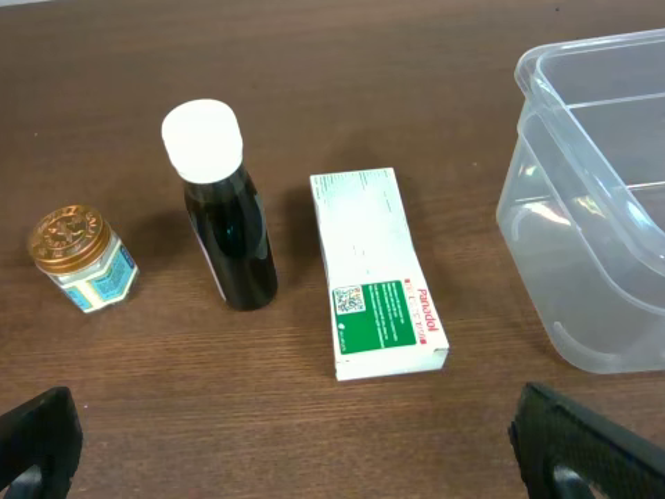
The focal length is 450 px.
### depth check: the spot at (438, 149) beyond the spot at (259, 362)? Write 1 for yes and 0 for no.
1

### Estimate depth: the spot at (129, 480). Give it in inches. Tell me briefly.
That's 7.7 inches.

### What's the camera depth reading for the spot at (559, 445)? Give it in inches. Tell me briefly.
3.2 inches, roughly.

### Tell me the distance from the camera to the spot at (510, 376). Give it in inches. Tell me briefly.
It's 8.7 inches away.

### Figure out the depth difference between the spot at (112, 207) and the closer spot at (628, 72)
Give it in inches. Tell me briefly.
Something like 2.6 inches.

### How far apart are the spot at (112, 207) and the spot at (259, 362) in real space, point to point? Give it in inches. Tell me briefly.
~6.4 inches

